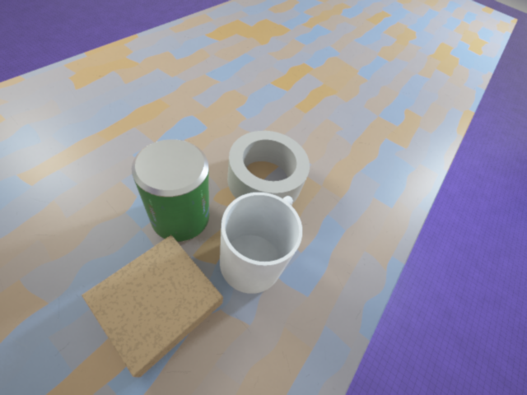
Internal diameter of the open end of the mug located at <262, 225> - 73 mm
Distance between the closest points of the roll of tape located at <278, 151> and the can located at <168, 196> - 42 mm
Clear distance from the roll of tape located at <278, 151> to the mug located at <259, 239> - 20 mm
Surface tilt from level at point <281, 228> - 90 degrees
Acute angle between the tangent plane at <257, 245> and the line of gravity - 90 degrees
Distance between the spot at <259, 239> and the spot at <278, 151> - 139 mm
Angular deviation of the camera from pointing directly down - 35 degrees
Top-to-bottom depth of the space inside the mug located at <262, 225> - 94 mm
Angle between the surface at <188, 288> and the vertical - 90 degrees
